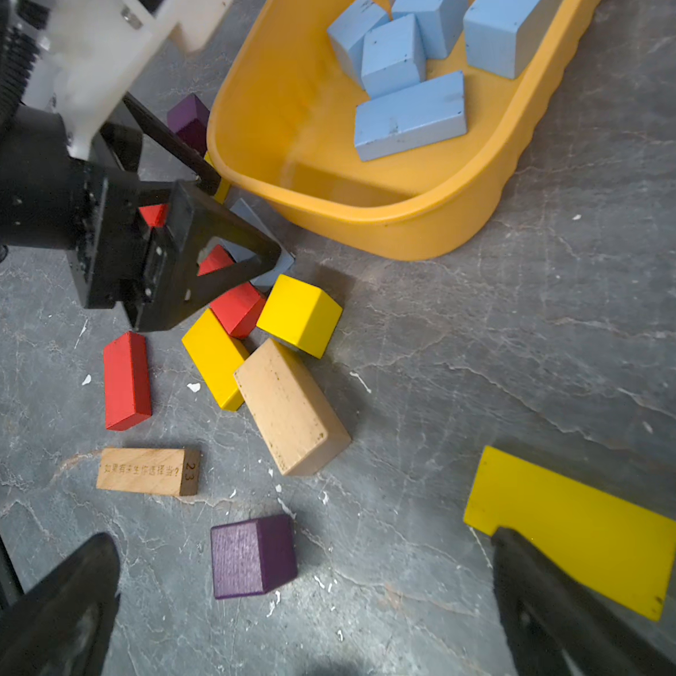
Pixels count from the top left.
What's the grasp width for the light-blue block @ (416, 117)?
About 33 mm.
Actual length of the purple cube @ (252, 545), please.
It's 39 mm long.
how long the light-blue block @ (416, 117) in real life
My estimate is 60 mm.
